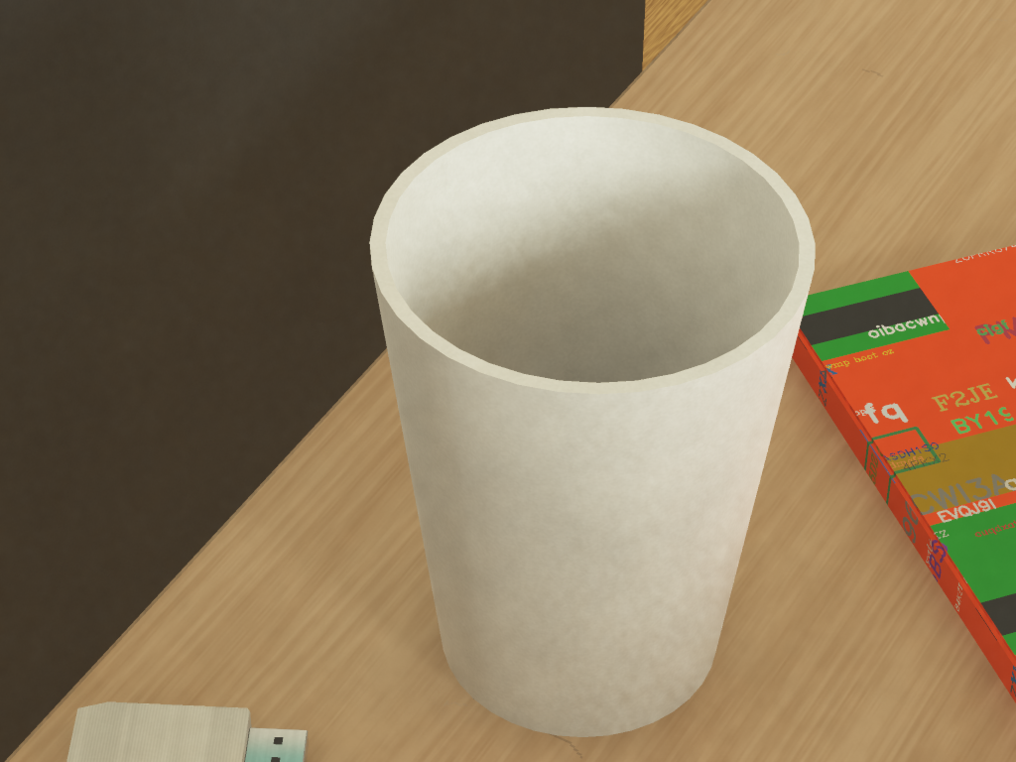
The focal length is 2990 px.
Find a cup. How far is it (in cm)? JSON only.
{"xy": [587, 478], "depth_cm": 55.2}
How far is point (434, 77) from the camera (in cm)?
95.5
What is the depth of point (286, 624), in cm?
63.9
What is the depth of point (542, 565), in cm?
57.3
